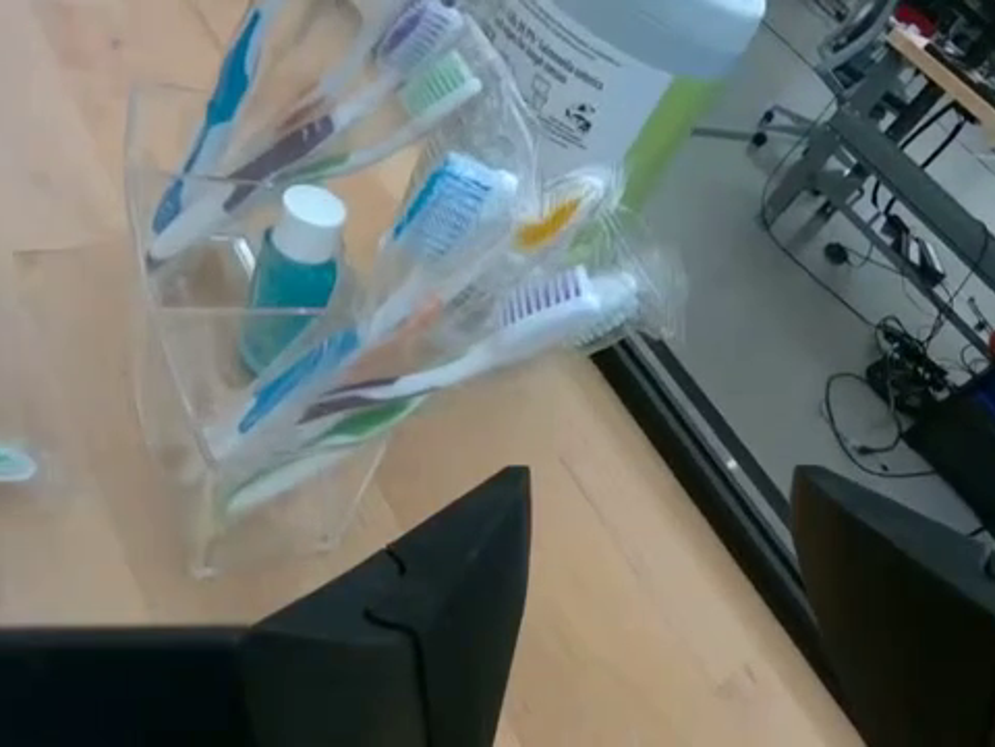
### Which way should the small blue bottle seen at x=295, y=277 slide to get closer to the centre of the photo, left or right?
Right

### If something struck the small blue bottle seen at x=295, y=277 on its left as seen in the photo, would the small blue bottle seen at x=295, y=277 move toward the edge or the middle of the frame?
The middle

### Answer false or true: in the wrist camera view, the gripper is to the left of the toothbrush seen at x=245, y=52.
False

